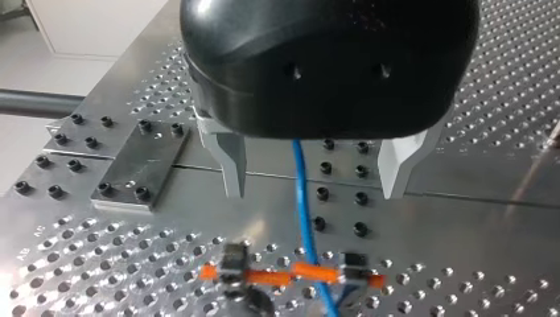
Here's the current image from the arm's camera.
the spot at 27,102-the spot at 374,206 closer to camera - The spot at 374,206
the spot at 489,60 distance to camera - 46 cm
spatial distance the spot at 374,206 to the spot at 470,82 - 21 cm
